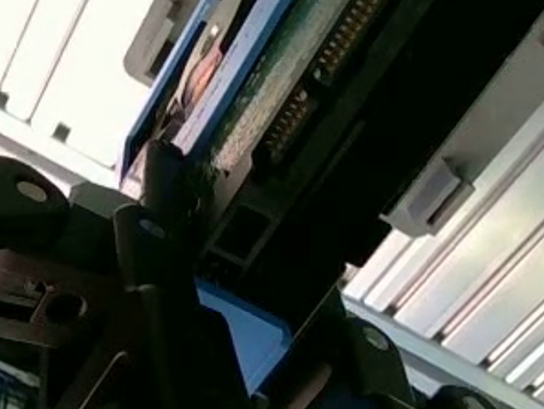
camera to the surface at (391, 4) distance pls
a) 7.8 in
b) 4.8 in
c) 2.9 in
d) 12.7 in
b
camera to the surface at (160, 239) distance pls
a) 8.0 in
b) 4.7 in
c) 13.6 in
b
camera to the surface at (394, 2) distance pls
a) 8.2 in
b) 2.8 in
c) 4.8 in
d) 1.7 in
c
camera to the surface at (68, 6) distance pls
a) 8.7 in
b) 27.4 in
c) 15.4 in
c
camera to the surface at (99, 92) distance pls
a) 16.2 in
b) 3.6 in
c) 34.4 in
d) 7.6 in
a
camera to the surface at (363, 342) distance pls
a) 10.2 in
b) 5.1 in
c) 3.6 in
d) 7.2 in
b
